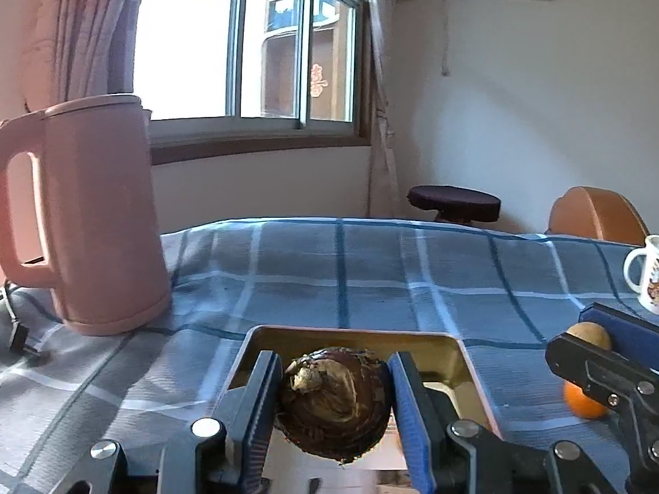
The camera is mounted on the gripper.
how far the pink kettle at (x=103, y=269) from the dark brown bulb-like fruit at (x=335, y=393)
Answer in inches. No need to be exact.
about 11 inches

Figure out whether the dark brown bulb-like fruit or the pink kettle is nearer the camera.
the dark brown bulb-like fruit

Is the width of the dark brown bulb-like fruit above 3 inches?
no

